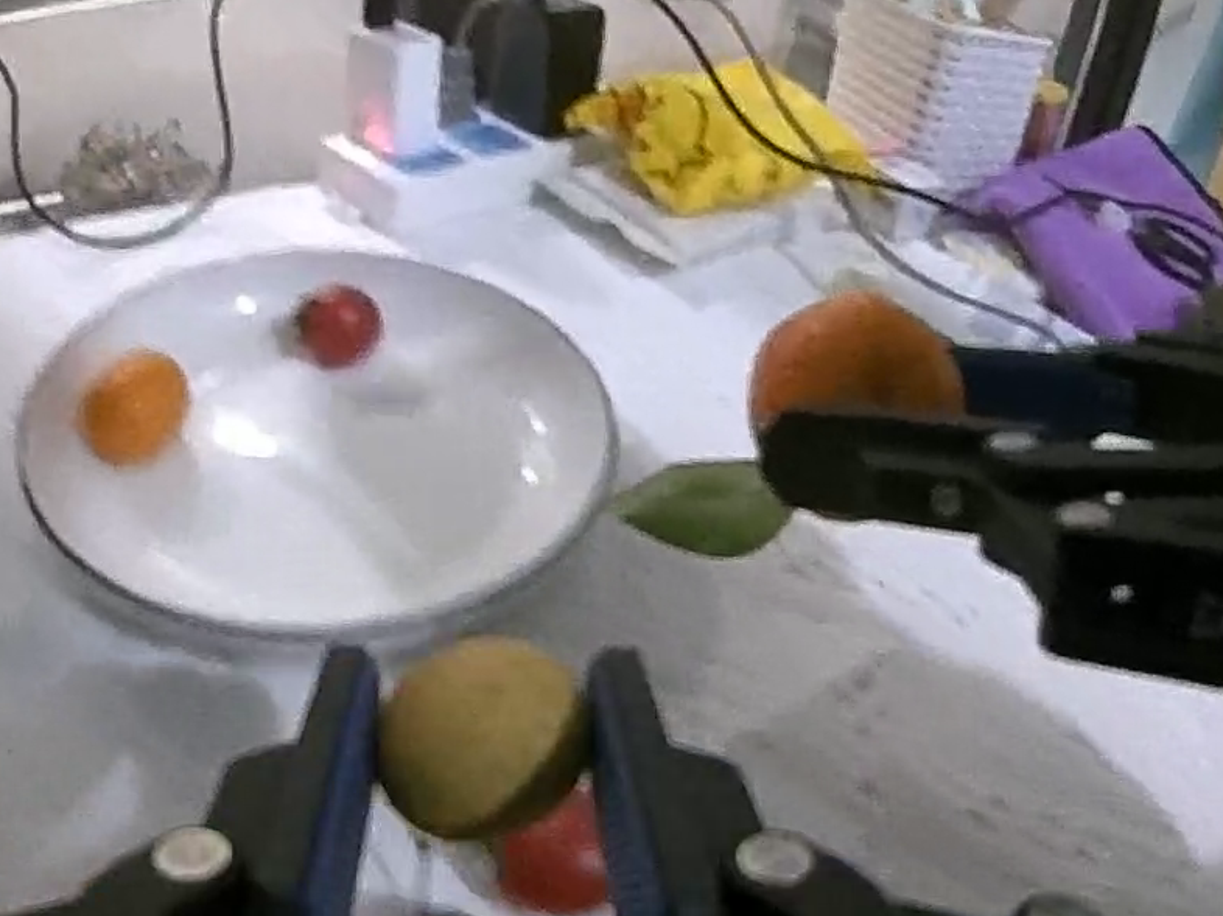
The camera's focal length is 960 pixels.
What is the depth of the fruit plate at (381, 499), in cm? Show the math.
True span: about 17.5 cm
Opposite edges: (17, 447), (615, 447)
Span in the image = 615 - 17 = 598 px
Depth = focal length * true span / span in the image = 960 * 17.5 / 598 = 28.1 cm
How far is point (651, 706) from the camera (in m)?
0.11
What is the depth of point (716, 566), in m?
0.28
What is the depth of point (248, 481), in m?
0.29
